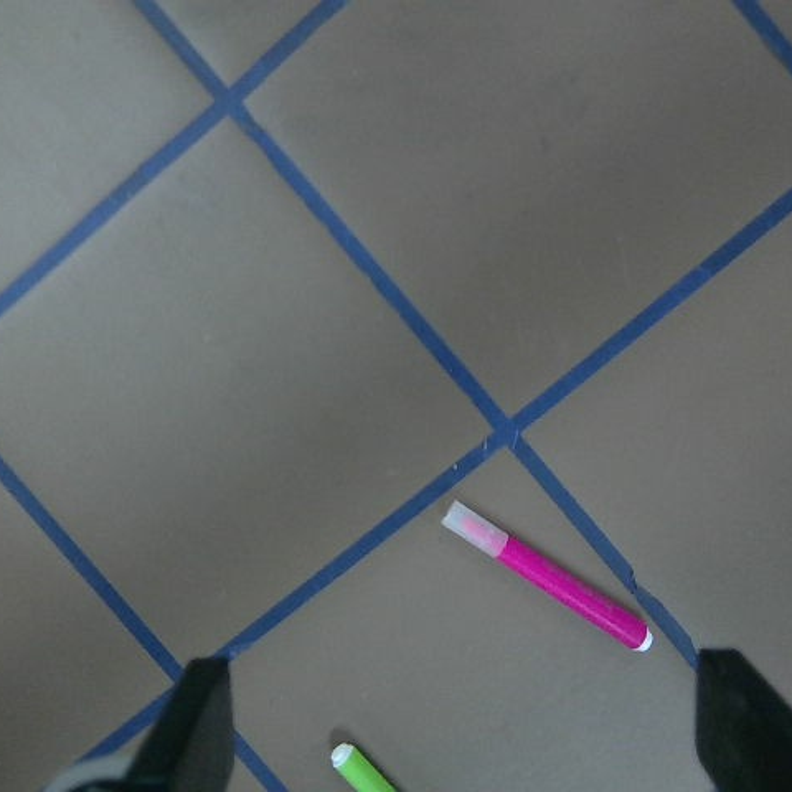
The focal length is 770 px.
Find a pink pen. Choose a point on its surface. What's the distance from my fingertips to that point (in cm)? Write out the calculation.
Where the fingertips would meet: pixel (459, 672), depth ~ 16.0 cm
Pink pen: pixel (462, 520), depth ~ 42.5 cm
Ahead = object depth - fingertip depth = 42.5 - 16.0 = 26.5 cm
Right of the fingertips ~ 2.2 cm
Down from the fingertips ~ 1.1 cm
Distance = sqrt(ahead**2 + right**2 + down**2) = sqrt(26.5**2 + 2.2**2 + 1.1**2) = 26.6 cm
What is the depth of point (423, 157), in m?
0.415
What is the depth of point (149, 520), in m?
0.444
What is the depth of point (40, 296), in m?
0.435
